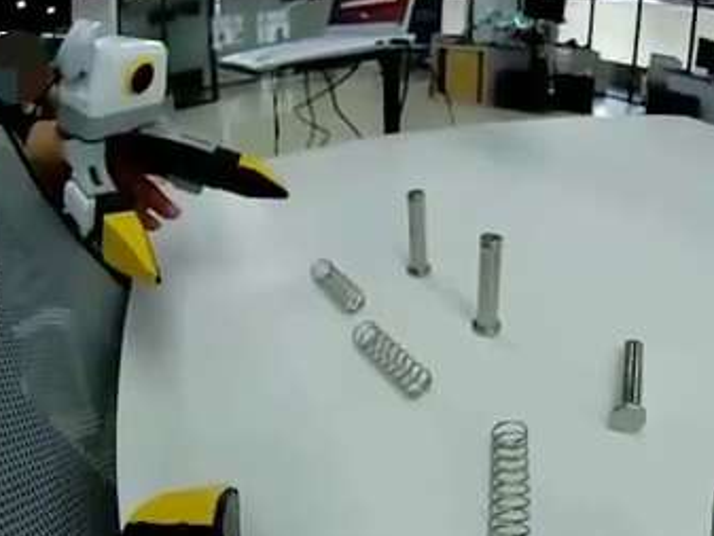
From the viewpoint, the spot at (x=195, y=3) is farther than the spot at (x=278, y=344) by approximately 4834 millimeters.
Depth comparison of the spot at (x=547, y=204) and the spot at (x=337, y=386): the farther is the spot at (x=547, y=204).
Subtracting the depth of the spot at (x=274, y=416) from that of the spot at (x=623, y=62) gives 4158 millimeters.
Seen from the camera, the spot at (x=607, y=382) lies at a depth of 195 millimeters.
